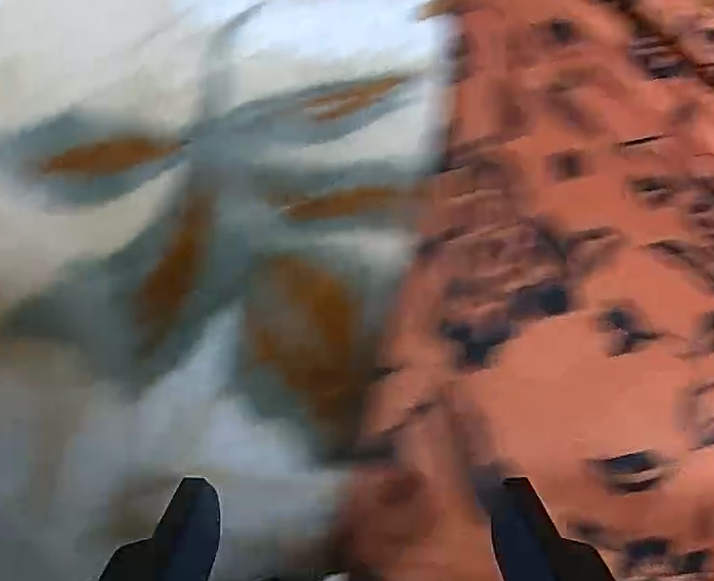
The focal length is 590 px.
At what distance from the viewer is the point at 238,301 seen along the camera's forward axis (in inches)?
5.96

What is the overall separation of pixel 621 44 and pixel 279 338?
0.736ft

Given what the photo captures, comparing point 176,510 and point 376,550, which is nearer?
point 176,510

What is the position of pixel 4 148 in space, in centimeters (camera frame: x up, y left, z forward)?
(4.2, 9.9, 14.1)

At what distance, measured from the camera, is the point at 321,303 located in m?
0.157

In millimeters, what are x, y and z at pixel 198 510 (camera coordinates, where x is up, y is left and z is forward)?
(-40, 29, 98)

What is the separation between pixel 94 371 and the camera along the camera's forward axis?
0.446 feet

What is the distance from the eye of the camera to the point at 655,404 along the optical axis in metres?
0.177

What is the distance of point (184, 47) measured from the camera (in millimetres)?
172

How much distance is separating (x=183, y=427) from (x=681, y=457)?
16.5 centimetres

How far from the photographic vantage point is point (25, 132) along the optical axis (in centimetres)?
14.4

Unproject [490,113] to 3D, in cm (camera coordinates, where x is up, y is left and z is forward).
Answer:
(6.1, -4.6, 19.1)

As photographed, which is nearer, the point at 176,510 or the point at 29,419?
the point at 176,510

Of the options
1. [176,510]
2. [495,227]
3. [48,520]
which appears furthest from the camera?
[495,227]

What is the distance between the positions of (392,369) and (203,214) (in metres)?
0.067

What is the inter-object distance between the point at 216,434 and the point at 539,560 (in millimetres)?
88

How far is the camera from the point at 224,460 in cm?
14.0

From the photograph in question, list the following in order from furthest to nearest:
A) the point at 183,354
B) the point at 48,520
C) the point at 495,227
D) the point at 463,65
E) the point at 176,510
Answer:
the point at 463,65
the point at 495,227
the point at 183,354
the point at 48,520
the point at 176,510

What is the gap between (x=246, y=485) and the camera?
0.462 feet

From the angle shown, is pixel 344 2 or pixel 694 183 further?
pixel 694 183

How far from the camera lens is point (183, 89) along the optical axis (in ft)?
0.542

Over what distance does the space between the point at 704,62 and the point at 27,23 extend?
34.1 cm

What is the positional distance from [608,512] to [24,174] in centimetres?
20.9
